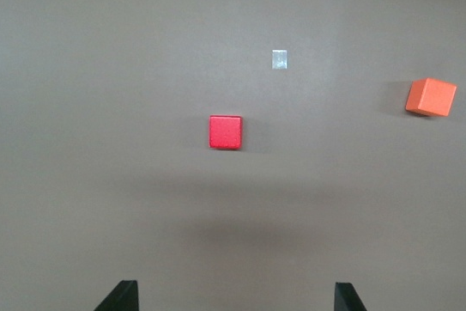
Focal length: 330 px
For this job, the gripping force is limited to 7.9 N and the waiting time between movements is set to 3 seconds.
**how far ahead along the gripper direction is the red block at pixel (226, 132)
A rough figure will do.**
~35 cm

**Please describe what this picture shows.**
The picture shows a red block near the centre, an orange block towards the right and a small pale square near the top, with two dark gripper tips visible at the bottom edge.

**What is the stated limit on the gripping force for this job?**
The gripping force is limited to 7.9 N.

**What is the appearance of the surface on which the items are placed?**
The items are placed on a plain grey surface.

